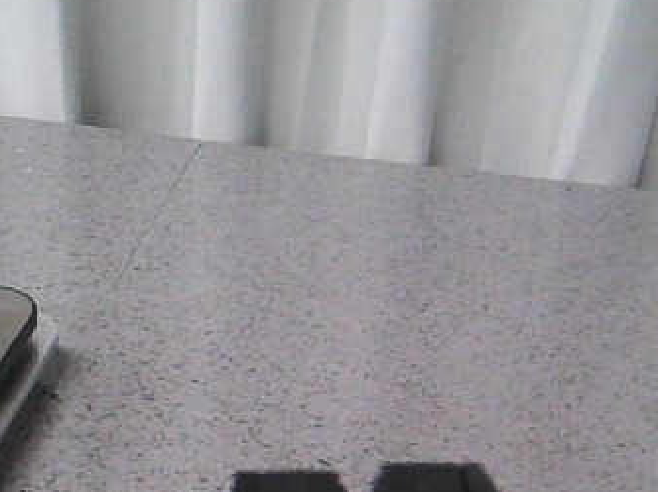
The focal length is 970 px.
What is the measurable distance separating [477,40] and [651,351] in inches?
11.44

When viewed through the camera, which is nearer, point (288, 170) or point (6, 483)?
point (6, 483)

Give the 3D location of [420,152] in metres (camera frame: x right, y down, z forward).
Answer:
(0.068, -0.070, 0.724)

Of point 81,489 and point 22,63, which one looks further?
point 22,63

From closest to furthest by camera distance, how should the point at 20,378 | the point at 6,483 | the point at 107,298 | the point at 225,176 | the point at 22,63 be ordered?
the point at 6,483, the point at 20,378, the point at 107,298, the point at 225,176, the point at 22,63

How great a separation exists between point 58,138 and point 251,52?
0.493 feet

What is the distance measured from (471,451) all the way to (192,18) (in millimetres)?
421

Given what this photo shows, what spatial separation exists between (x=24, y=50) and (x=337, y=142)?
9.38 inches

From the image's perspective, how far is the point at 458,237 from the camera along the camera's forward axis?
2.005ft

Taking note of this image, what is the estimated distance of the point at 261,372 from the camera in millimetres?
455

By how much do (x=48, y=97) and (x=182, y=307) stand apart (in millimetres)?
296

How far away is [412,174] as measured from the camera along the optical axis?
69.9 cm

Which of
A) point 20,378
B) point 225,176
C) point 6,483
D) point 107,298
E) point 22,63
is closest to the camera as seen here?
point 6,483

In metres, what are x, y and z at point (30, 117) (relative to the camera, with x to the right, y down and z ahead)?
(-0.223, -0.096, 0.733)

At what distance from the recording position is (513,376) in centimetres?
47.3

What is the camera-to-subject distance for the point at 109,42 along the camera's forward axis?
0.727m

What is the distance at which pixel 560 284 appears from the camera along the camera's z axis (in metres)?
0.566

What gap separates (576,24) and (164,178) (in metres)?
0.307

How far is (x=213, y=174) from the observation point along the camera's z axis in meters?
0.664

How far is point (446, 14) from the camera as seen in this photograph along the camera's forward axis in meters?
0.681

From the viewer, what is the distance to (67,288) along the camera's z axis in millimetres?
509

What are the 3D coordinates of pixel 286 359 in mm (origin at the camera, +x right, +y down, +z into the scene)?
(-21, 55, 469)

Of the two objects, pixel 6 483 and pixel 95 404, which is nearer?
pixel 6 483
